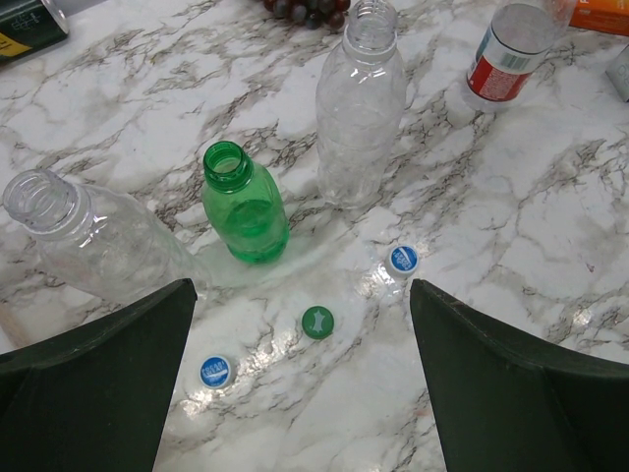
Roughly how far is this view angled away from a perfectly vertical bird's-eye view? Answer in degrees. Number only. 20
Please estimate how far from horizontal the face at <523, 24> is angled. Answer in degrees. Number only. 14
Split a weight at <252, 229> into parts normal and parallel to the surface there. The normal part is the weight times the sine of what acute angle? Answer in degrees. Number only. 10
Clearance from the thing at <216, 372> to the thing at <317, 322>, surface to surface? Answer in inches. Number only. 3
